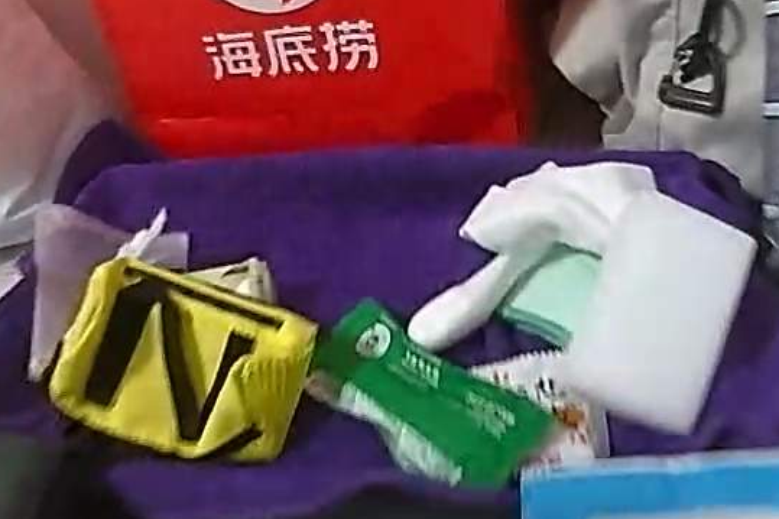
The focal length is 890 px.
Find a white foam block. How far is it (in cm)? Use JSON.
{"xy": [666, 294], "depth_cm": 31.8}
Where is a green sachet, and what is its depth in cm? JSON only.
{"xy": [450, 424], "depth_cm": 33.9}
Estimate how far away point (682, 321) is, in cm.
31.6
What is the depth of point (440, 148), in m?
0.445
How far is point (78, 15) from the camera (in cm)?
52.3
